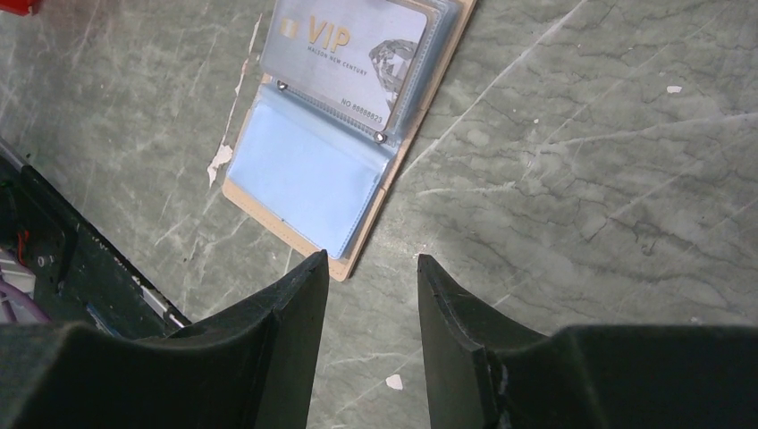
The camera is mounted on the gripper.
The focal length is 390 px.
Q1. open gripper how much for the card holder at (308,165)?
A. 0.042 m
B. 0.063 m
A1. B

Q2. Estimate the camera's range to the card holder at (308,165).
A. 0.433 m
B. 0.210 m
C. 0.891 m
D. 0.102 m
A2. B

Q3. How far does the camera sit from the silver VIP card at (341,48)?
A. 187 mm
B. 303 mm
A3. A

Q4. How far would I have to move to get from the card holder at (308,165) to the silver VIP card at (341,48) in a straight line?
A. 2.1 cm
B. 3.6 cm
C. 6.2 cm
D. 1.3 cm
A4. C

